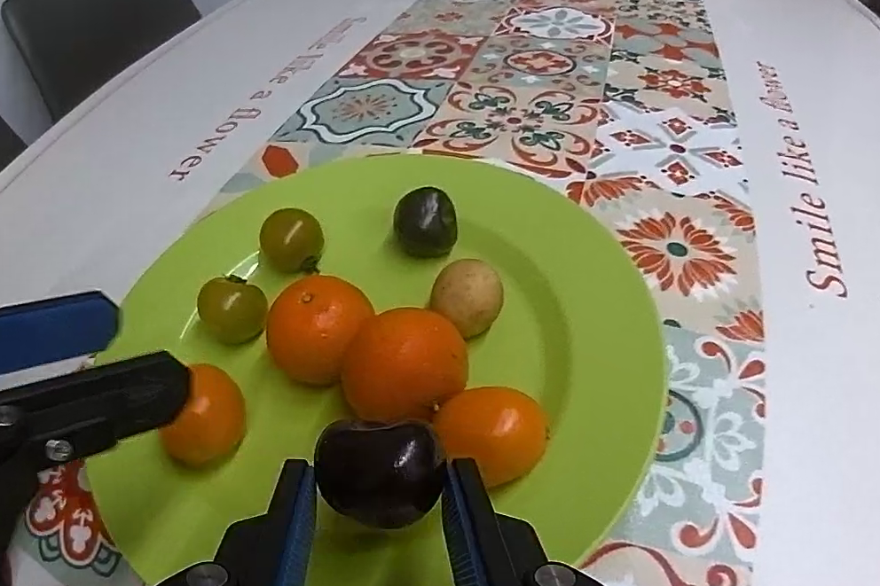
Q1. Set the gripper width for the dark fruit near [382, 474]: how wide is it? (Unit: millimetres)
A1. 28 millimetres

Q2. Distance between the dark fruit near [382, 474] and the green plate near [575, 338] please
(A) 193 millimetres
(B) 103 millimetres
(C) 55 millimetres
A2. (B)

